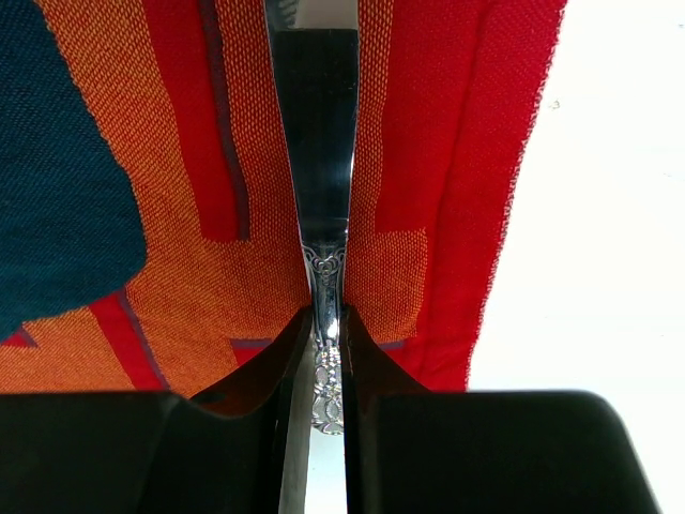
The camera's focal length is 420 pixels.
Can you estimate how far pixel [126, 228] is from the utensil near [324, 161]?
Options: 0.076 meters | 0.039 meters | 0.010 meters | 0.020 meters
0.076 meters
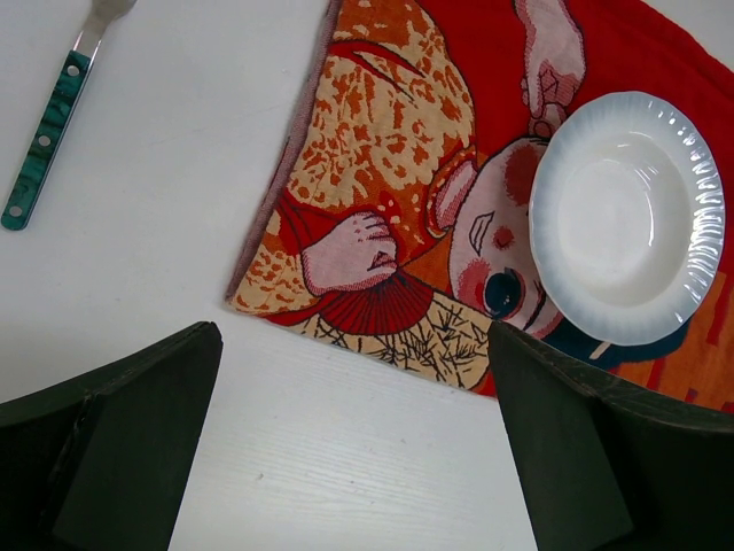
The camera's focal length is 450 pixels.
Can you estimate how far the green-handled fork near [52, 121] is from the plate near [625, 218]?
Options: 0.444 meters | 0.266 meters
0.444 meters
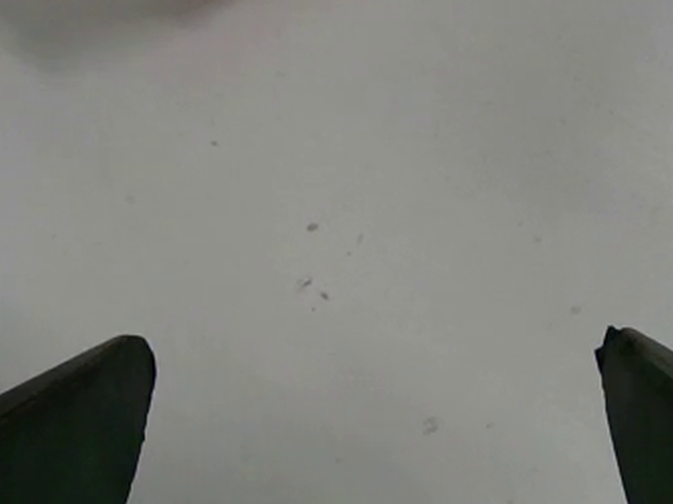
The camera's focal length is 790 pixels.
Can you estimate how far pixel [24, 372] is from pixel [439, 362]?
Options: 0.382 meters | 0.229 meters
0.229 meters
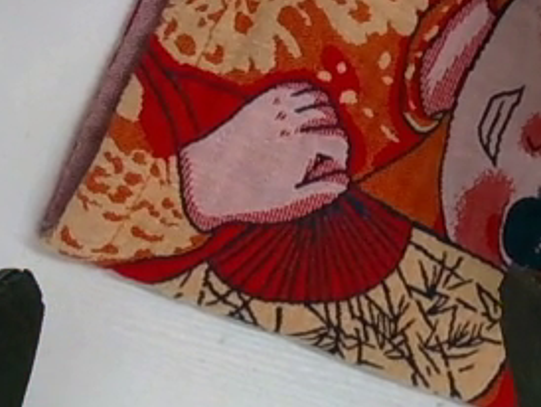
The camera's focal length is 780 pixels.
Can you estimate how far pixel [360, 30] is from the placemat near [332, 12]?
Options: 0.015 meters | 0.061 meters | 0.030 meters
0.015 meters
